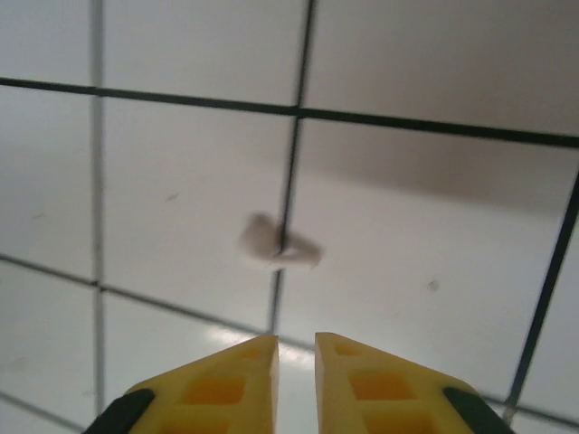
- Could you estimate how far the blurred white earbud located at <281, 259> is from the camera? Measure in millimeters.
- Approximately 155 mm.
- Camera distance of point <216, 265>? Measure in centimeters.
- 16.5 cm or so.
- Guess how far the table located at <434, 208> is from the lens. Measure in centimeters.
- It's 13.2 cm away.
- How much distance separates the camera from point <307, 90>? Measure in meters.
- Its depth is about 0.138 m.
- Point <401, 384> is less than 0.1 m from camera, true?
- yes
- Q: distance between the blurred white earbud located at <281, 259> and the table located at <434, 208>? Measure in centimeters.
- 6.5 cm or so.
